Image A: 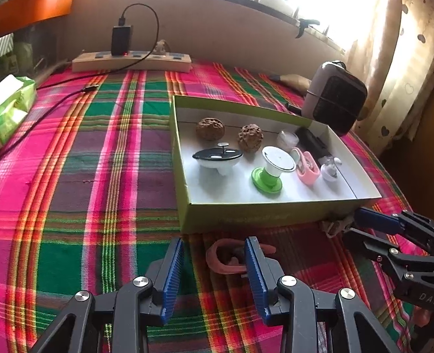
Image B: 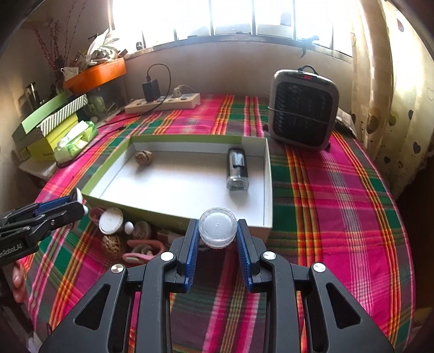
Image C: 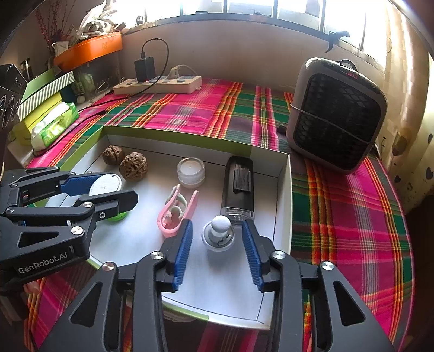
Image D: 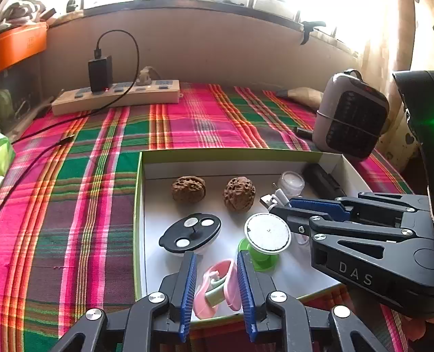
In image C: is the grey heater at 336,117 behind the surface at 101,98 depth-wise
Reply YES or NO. NO.
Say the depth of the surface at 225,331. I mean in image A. About 9.6 cm from the camera.
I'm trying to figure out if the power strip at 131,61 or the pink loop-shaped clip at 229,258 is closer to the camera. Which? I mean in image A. The pink loop-shaped clip, by the look of it.
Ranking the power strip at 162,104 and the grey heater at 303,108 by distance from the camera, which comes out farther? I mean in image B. My answer is the power strip.
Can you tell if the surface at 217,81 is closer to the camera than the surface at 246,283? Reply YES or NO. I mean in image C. NO.
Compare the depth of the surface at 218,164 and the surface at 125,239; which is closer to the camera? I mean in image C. The closer one is the surface at 125,239.
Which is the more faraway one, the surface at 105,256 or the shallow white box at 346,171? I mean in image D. The shallow white box at 346,171 is deeper.
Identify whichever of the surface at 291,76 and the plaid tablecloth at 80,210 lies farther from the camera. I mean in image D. The more distant is the surface at 291,76.
